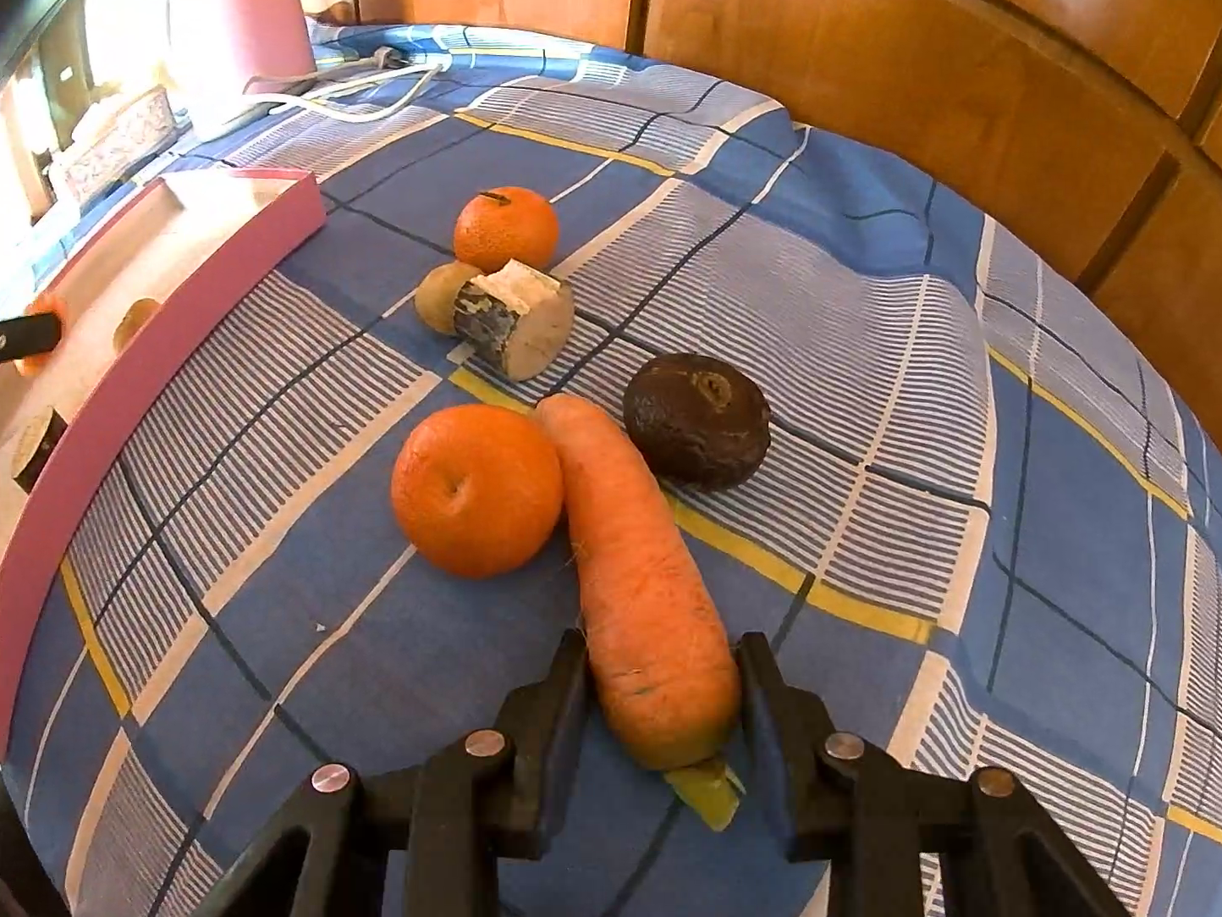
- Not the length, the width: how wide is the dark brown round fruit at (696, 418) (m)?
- 0.039 m or so.
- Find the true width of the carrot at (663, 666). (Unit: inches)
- I'd estimate 1.0 in.
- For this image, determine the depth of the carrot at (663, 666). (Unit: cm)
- Somewhere near 10.1 cm.
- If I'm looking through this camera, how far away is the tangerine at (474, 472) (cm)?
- That's 10.6 cm.
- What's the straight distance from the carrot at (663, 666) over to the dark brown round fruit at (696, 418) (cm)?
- Just about 6.6 cm.
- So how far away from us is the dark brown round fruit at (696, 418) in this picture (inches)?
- The camera is 5.3 in from the dark brown round fruit at (696, 418).
